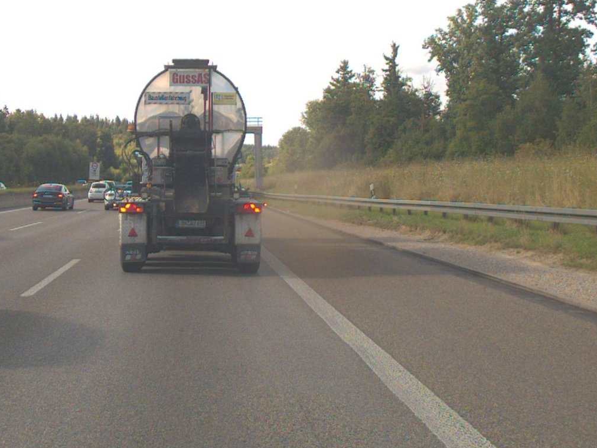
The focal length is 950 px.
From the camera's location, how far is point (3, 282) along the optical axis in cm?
1444

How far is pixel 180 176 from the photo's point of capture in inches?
638

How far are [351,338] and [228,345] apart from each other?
1357 mm

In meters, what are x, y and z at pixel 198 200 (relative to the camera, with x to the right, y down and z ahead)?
(-1.67, -0.37, 15.88)

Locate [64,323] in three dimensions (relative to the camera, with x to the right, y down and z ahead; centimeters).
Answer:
(-257, 105, 1035)

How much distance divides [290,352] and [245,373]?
3.59ft

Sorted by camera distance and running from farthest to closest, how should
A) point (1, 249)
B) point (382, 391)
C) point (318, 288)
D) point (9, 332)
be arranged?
point (1, 249) → point (318, 288) → point (9, 332) → point (382, 391)

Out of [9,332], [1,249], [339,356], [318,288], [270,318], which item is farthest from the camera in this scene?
[1,249]

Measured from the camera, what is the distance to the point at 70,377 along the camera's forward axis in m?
7.53

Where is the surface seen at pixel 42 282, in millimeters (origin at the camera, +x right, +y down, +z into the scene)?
(-3908, 856, 14327)

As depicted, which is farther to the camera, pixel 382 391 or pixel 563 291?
pixel 563 291

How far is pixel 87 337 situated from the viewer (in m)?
9.57

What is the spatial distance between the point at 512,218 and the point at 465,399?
1791cm

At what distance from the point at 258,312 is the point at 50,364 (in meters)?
3.86

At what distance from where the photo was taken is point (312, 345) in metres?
9.31

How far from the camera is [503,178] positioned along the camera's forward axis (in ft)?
121

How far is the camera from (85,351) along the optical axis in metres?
8.66

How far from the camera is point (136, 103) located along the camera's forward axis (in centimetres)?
1603

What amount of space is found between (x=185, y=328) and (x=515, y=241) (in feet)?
42.0

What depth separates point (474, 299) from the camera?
13175mm

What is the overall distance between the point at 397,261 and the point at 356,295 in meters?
5.94

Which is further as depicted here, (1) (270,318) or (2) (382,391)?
(1) (270,318)
